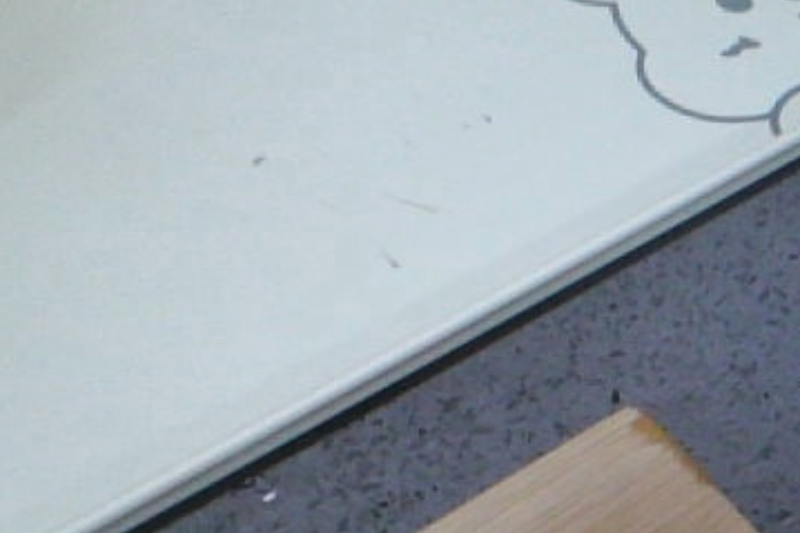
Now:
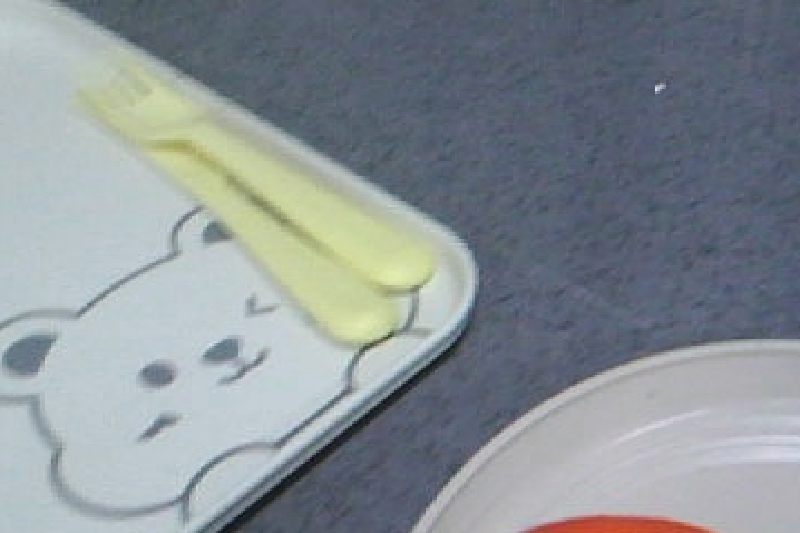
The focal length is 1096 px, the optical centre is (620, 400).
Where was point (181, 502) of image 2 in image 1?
[770, 118]
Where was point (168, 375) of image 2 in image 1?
[745, 4]
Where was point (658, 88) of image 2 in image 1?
out of view
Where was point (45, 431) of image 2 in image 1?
[628, 34]
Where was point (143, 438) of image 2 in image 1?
[726, 55]
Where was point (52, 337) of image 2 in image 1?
out of view
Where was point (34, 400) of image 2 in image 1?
[613, 6]
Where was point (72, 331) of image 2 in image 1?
out of view
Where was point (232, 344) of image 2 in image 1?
out of view
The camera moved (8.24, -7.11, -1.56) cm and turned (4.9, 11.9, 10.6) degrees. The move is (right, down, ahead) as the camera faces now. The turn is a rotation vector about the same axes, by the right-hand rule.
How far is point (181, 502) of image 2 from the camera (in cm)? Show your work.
In image 1: (770, 118)
Lens distortion: small
With the camera's turn undone = (770, 118) rotated by (-4.9, -11.9, -10.6) degrees = (497, 215)
Shift in x = 497 - 181 = 316 px
Pixels from centre = 497 - 620 = -123 px
Depth = (focal length × move right - pixels from centre × move ahead) / shift = (1096 × 8.24 - (-123) × (-1.56)) / 316 = (9031.04 - 191.88) / 316 = 8839.16 / 316 = 28.0 cm
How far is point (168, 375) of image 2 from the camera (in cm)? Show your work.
In image 1: (745, 4)
Lens distortion: small
With the camera's turn undone = (745, 4) rotated by (-4.9, -11.9, -10.6) degrees = (452, 110)
Shift in x = 452 - 168 = 284 px
Pixels from centre = 452 - 620 = -168 px
Depth = (focal length × move right - pixels from centre × move ahead) / shift = (1096 × 8.24 - (-168) × (-1.56)) / 284 = (9031.04 - 262.08) / 284 = 8768.96 / 284 = 30.9 cm
